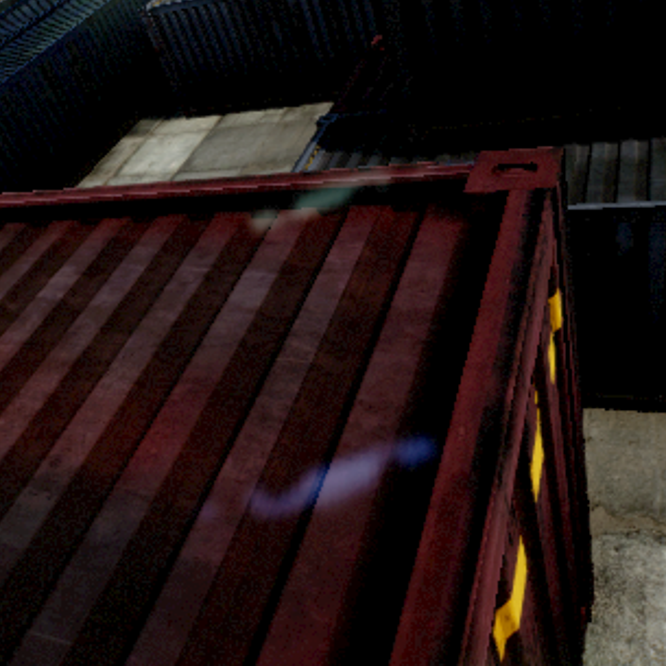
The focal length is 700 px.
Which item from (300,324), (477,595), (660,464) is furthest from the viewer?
(660,464)

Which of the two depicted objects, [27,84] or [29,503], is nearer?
[29,503]

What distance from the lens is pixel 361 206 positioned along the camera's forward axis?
8.45ft

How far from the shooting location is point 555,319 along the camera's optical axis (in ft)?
7.98

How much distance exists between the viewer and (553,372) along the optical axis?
2.31m

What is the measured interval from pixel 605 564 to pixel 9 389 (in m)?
6.73

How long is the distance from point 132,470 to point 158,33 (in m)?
18.0

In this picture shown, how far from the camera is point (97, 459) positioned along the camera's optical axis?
203 centimetres

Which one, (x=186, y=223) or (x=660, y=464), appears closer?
(x=186, y=223)

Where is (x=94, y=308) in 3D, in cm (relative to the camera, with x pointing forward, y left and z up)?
(257, 88, 9)

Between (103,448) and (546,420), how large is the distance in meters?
1.38

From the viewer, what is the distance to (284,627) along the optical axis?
1.48 m

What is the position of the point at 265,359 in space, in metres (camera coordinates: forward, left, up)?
(2.14, 0.21, -0.08)

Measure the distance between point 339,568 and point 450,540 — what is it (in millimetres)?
285

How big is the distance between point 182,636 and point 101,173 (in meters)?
18.2

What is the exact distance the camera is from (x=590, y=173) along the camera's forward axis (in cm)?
741

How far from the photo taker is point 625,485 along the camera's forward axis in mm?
7926

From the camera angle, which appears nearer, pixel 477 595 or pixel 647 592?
pixel 477 595

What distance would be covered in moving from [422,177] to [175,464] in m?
1.26

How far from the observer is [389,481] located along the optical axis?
1.67 m

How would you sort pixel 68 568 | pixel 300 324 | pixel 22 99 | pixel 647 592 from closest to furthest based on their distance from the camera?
pixel 68 568
pixel 300 324
pixel 647 592
pixel 22 99

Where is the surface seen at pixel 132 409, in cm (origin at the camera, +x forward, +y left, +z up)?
(214, 62, -23)

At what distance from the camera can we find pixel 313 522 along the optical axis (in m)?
1.65
